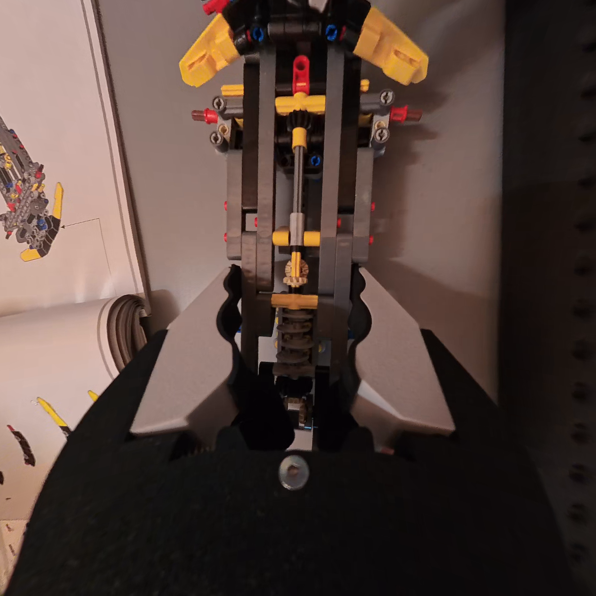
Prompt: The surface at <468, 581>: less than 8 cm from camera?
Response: yes

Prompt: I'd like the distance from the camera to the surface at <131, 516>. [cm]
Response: 4.4 cm

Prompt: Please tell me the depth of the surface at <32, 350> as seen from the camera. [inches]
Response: 6.5 in

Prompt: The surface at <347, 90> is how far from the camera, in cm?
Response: 11.7 cm

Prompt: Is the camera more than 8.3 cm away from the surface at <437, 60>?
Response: yes

